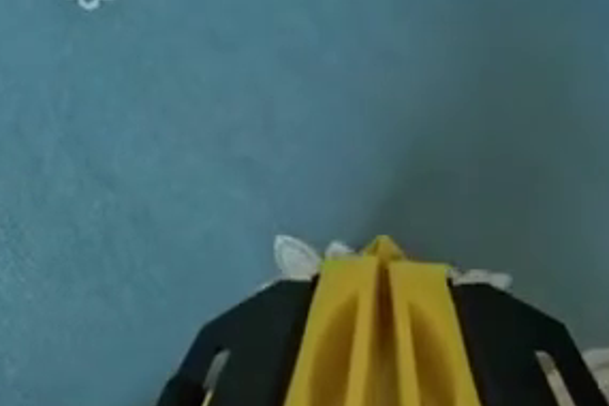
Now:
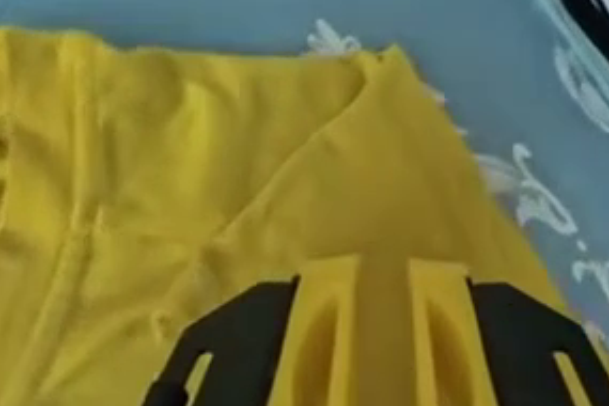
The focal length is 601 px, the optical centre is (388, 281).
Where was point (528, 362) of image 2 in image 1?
on the gripper
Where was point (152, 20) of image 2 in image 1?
out of view
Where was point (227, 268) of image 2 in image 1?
out of view
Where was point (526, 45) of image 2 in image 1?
out of view
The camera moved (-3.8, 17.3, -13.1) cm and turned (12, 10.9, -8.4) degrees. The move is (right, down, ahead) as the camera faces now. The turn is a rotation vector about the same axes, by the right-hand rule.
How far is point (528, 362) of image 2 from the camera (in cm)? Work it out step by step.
Same point in image 1: it moves with the camera, so can't triangulate
Depth ≈ 9.7 cm
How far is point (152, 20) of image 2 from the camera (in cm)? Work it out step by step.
Same point in image 1: out of view, so can't triangulate
Depth ≈ 25.3 cm
